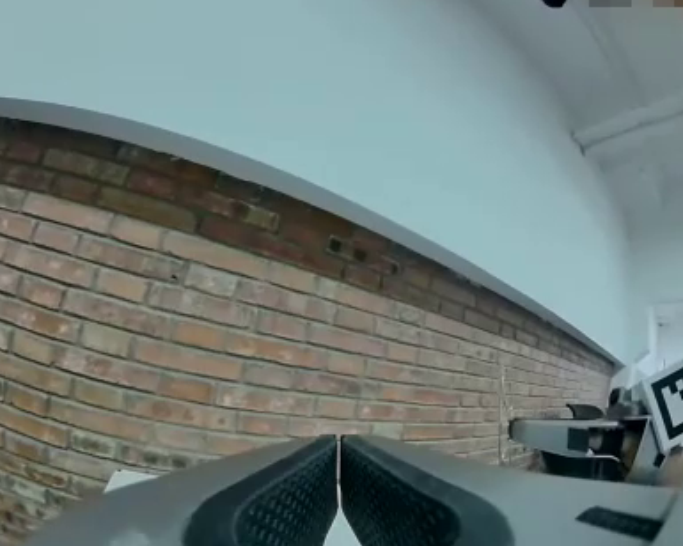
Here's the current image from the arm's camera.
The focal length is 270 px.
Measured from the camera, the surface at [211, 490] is 5.4 centimeters away.
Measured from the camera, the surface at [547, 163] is 111.5 centimeters away.
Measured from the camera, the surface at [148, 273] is 47.9 centimeters away.
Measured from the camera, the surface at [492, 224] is 78.8 centimeters away.
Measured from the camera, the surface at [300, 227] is 64.7 centimeters away.
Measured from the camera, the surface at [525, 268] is 86.4 centimeters away.
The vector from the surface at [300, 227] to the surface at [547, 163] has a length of 127.5 centimeters.
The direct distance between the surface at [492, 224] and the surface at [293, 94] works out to 66.6 centimeters.
